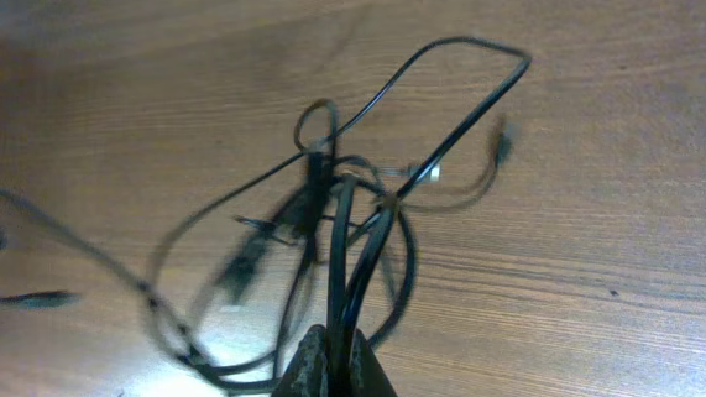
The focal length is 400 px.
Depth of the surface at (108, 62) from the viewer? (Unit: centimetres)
54.9 centimetres

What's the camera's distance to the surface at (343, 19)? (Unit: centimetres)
40.9 centimetres

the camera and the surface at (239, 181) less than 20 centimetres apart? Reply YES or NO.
NO

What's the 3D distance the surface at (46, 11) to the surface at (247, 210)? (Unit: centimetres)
49.8 centimetres

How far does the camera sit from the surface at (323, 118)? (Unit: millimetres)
416 millimetres

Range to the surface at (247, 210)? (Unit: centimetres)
45.2 centimetres

